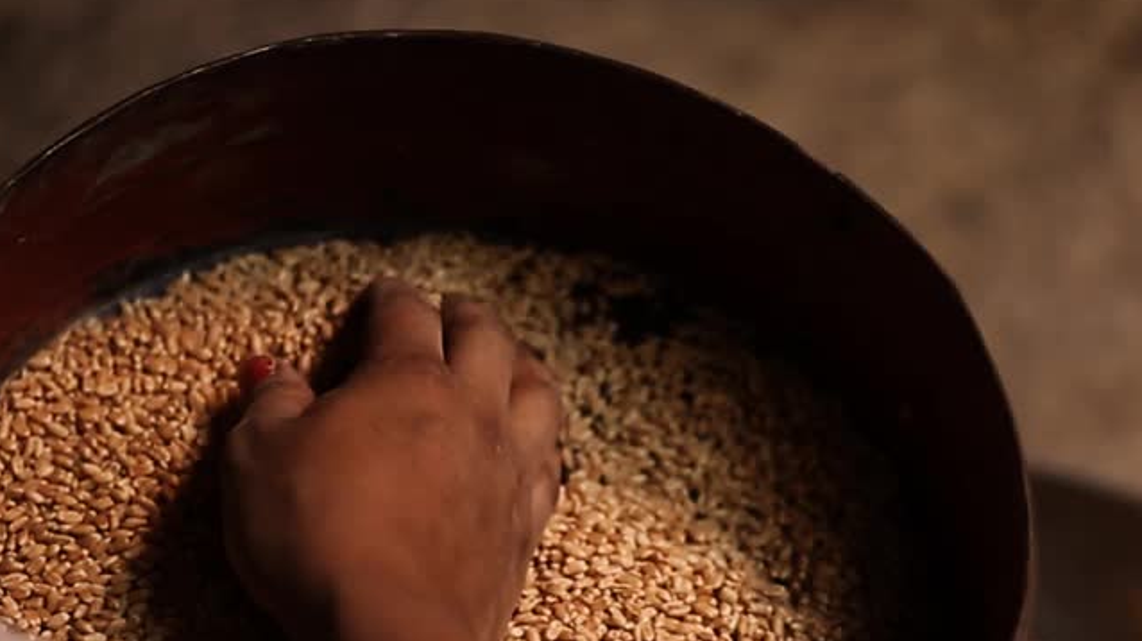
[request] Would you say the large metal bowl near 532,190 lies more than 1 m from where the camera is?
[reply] No.
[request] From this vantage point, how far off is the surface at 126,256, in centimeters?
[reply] About 72.5 cm.
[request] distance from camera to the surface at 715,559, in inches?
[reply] About 28.0 in.
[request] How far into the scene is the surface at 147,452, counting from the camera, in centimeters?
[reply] About 70.0 cm.
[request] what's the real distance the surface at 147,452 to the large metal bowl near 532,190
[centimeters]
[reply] About 14.7 cm.
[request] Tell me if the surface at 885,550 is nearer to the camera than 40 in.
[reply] Yes.
